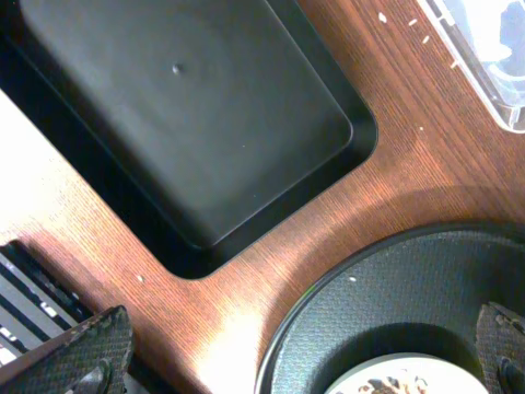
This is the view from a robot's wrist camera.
Prompt: Would the NumPy slice img[:, :img.shape[1] // 2] include the part of the round tray @ (x=395, y=302)?
Response: no

Prompt: Suppose the image were accidentally flipped left-to-right. On which side of centre would the round tray @ (x=395, y=302) then be, left or right?
Response: left

